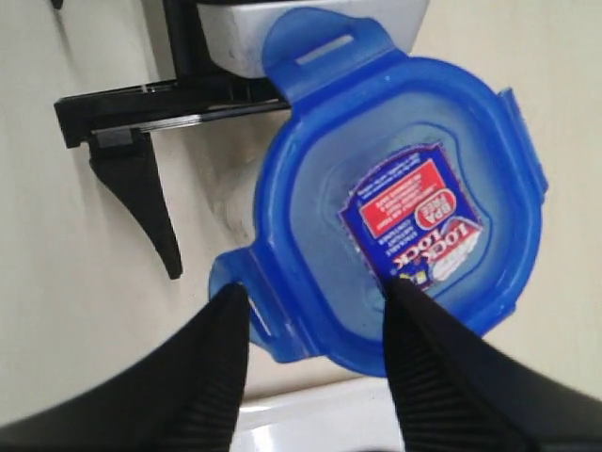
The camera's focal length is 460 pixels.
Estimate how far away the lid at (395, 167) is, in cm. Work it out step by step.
Actual size ≈ 8.7 cm
Endpoints: (350, 367), (421, 58)
Size in the image = √((421 - 350)² + (367 - 58)²) = 317 px
Depth = focal length · actual size / size in the image = 460 · 8.7 / 317 = 12.6 cm
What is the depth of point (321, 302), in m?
0.119
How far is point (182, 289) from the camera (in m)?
0.284
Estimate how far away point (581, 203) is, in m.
0.382
